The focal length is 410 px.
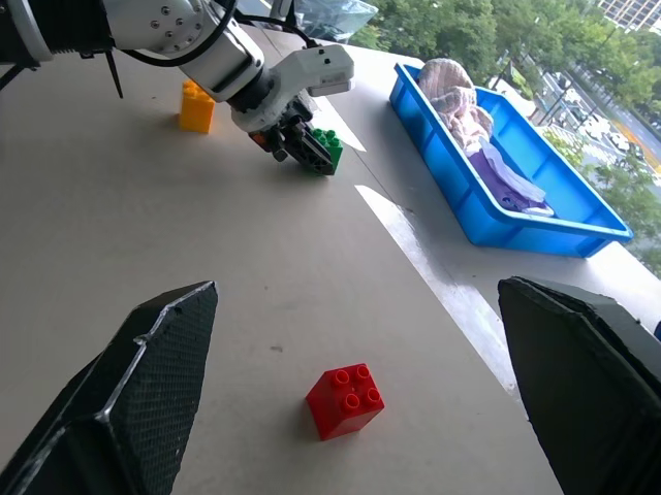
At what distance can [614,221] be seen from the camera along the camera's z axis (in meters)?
0.511

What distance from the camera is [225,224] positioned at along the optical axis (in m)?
0.344

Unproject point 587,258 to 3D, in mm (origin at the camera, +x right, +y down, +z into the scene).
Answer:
(352, 15, 540)

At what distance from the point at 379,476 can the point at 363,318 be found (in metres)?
0.116

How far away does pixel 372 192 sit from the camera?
0.455 m

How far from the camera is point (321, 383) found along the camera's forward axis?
24.6cm

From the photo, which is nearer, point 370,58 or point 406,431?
point 406,431

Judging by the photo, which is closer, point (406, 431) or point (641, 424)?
point (641, 424)

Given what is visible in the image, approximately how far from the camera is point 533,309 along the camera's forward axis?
83 mm

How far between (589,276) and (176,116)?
522 mm

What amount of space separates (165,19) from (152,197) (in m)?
0.133

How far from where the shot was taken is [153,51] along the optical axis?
30.0 cm

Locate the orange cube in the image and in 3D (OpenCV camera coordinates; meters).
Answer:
[196, 106], at (-0.121, -0.133, 0.385)

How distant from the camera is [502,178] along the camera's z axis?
474 millimetres

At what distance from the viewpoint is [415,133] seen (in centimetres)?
54.0

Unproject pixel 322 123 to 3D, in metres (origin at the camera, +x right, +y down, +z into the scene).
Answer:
(-0.002, -0.159, 0.522)

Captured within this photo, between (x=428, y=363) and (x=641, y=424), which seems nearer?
(x=641, y=424)

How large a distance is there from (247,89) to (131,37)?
9.7 centimetres
